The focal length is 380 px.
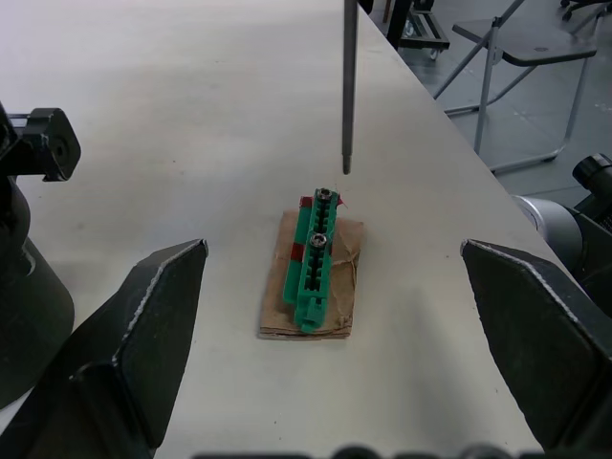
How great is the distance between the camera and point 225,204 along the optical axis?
0.466ft

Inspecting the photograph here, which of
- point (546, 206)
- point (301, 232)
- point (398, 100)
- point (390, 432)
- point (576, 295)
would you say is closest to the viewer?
point (576, 295)

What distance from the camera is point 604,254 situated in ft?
0.91

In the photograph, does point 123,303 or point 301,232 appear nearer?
point 123,303

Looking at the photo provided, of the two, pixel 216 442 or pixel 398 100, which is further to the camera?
pixel 398 100

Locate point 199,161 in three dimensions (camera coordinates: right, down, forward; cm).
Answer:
(-4.5, -2.8, 15.9)

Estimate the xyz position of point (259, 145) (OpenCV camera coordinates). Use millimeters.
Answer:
(-20, -37, 167)

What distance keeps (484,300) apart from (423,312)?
28 mm

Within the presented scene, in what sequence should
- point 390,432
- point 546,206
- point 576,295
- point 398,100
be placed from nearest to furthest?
point 576,295
point 390,432
point 398,100
point 546,206

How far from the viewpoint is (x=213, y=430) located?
0.09m

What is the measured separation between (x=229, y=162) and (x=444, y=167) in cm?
9.1

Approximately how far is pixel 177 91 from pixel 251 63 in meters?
0.05

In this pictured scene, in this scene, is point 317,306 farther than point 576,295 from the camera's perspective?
Yes

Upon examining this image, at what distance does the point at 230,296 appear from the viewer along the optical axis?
11.5 centimetres

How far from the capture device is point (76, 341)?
6.1 cm

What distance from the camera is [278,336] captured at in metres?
0.11

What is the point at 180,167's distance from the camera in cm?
15.6

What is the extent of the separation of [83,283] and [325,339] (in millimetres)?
76

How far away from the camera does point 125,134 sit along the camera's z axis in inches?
6.72

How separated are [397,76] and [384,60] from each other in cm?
2.0

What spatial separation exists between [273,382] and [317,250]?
39 mm

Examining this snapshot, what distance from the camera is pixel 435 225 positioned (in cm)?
13.7

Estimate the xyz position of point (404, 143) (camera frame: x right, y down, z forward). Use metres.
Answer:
(0.045, -0.039, 0.172)
